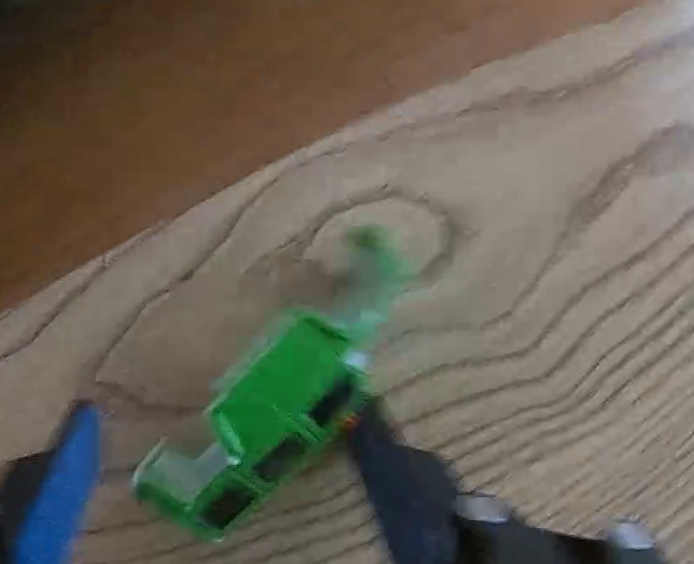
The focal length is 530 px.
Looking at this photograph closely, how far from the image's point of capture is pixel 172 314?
5.59 inches

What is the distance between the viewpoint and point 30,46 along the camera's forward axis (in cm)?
81.3

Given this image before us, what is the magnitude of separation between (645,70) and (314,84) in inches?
24.14

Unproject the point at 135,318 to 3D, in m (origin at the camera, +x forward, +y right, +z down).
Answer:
(0.142, -0.060, 0.011)

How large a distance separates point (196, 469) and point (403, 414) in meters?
0.05

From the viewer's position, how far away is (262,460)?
10.2cm

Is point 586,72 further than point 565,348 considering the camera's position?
Yes

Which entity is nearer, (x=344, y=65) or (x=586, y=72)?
(x=586, y=72)

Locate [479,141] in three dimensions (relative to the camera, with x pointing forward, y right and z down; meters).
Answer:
(0.152, 0.041, -0.042)

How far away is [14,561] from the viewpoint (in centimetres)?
5.8

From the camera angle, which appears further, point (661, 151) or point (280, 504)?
point (661, 151)

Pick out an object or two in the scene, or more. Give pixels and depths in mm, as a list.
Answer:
- green carton (276, 423): 101 mm

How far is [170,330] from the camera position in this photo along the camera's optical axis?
0.14 meters

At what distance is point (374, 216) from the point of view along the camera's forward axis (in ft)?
0.48

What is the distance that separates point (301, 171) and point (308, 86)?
615 mm

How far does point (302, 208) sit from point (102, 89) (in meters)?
0.78

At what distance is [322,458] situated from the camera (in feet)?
0.42

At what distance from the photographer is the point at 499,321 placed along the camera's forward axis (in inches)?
5.36
